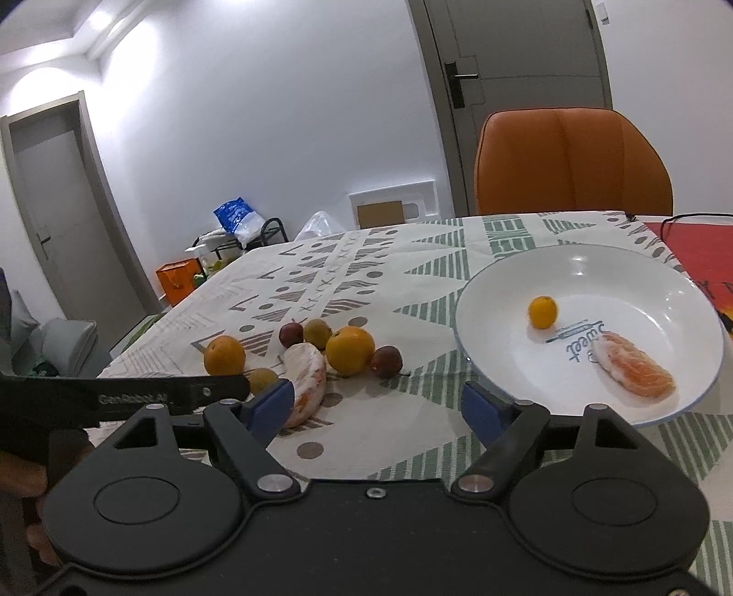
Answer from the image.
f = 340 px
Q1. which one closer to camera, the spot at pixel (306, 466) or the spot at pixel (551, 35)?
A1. spot at pixel (306, 466)

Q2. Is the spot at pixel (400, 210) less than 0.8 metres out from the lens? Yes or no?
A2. no

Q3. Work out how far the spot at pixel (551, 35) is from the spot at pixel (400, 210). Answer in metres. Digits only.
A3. 1.22

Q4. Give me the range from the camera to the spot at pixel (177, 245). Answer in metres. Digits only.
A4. 2.30

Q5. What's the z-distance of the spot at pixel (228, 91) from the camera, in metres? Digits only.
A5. 1.59

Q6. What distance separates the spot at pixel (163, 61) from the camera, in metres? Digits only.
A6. 1.51

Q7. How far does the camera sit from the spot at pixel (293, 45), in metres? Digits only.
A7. 1.38

